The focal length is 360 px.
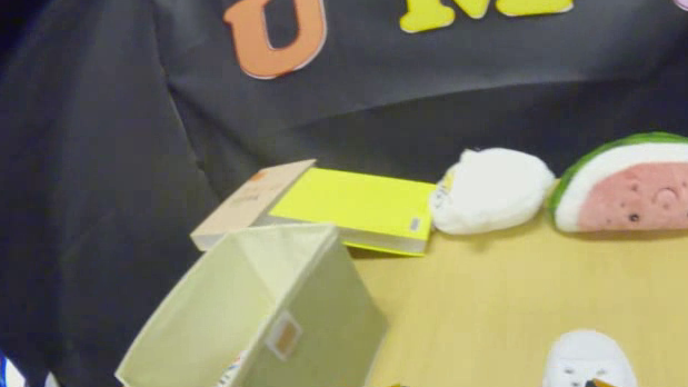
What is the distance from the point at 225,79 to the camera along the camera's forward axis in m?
0.947

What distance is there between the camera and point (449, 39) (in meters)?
0.670

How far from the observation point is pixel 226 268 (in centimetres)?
45.6

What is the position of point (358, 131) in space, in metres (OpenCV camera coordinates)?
(0.027, -0.170, 0.869)

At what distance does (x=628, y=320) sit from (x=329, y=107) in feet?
2.616

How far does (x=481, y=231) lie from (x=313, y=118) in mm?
577

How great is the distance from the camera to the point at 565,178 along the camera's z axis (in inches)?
16.59

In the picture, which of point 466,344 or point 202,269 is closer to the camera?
point 466,344

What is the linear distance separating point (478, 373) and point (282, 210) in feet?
1.366

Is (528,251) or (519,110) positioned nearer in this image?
(528,251)

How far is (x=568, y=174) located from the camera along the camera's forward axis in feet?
1.385

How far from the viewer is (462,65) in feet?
2.242

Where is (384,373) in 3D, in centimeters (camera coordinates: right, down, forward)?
(2.8, 22.2, 34.8)

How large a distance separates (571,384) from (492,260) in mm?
267

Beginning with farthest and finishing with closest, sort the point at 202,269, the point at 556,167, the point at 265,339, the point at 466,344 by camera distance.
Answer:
the point at 556,167
the point at 202,269
the point at 466,344
the point at 265,339

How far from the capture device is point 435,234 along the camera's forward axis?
1.788 ft

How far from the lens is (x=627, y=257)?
355mm
